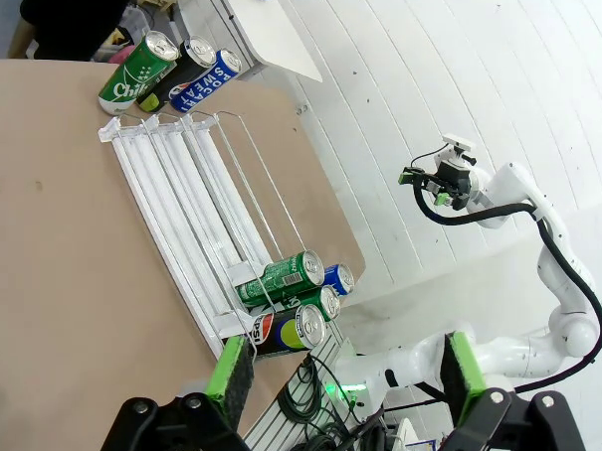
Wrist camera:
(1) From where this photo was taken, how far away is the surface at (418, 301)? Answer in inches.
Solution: 74.0 in
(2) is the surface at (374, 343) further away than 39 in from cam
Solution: yes
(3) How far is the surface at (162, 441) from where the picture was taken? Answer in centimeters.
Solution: 8.8 cm
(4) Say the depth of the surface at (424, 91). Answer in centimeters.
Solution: 162.6 cm
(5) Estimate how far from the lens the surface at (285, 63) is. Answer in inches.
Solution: 45.6 in
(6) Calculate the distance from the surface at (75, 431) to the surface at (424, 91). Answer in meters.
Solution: 1.813 m
